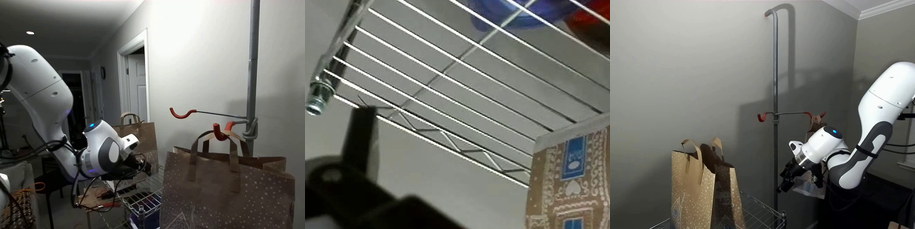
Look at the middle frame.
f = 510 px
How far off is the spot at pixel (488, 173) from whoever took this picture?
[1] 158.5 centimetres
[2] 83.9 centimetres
2
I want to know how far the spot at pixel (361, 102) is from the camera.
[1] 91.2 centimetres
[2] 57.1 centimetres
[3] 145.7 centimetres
2
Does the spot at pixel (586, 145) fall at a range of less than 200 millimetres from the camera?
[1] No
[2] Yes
1
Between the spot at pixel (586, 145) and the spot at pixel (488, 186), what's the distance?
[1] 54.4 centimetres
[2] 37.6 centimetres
2
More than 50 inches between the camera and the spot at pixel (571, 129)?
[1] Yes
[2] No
2
